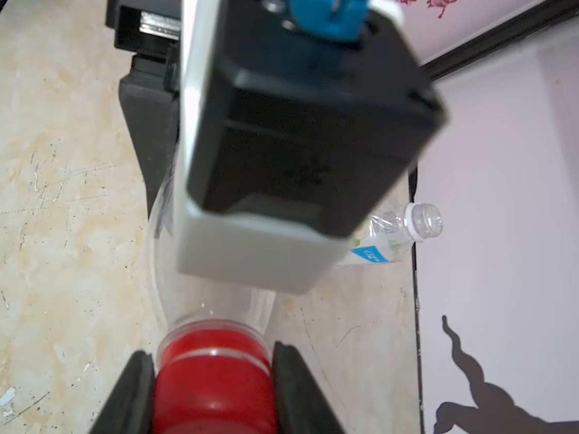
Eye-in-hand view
### What is the direct line distance between pixel (478,43) and pixel (115,292)? [centimeters] Return JSON.
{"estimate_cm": 77}

### How much deeper does pixel (478,43) sit in the image than pixel (384,239)? [centimeters] Return JSON.
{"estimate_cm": 40}

### Can you see whether pixel (115,292) or pixel (210,373) is farther from the camera? Return JSON.
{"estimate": "pixel (115,292)"}

### Measure how far pixel (137,295) and pixel (346,412) are from each other. [centimeters] Return JSON.
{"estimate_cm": 32}

### Which one is less deep in the scene, pixel (137,295) or pixel (498,117)? Return JSON.
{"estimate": "pixel (137,295)"}

### Does pixel (346,412) sit beyond the 73 cm mark from the camera? Return JSON.
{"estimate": false}

### How far is pixel (384,239) from pixel (498,117)? [centimeters] Return JSON.
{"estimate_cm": 52}

